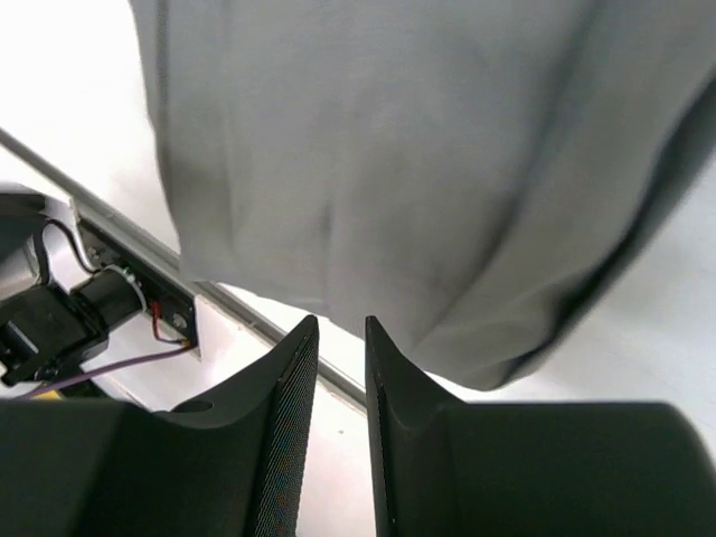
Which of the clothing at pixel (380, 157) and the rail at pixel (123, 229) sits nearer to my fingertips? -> The clothing
